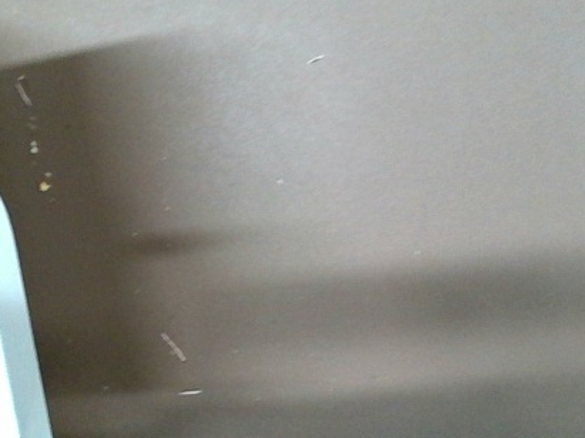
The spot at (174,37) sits 9.8 in from the camera.
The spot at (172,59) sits 9.9 in from the camera.
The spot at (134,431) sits 10.5 in from the camera.
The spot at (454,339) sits 9.9 in from the camera.
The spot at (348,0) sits 9.5 in from the camera.
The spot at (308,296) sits 10.0 in from the camera.
